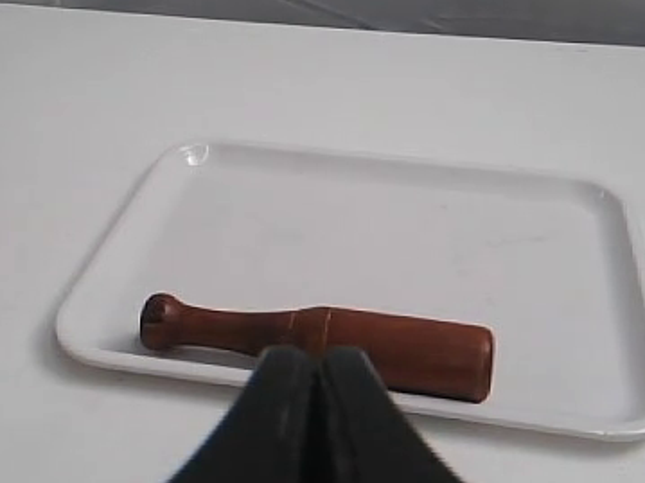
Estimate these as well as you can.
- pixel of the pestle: x=417, y=352
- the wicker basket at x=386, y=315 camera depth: not in the image
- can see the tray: 1
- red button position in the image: not in frame
